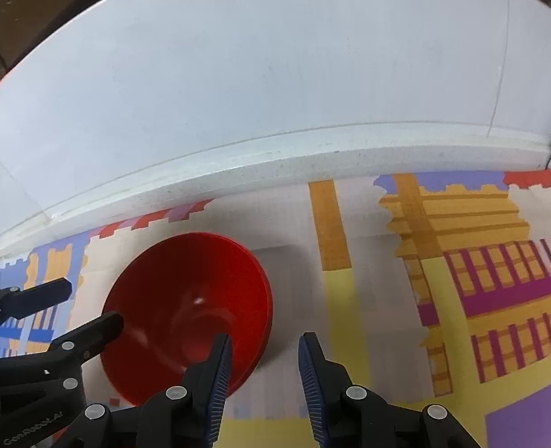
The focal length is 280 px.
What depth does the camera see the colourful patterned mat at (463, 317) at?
0.176 meters.
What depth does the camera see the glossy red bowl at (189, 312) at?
0.198 meters.
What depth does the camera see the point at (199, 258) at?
0.192 meters.
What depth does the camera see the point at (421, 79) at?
0.211 meters.
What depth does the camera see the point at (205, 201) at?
0.288 meters.
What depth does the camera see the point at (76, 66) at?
0.172 meters.
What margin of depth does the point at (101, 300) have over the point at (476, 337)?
0.080 meters.
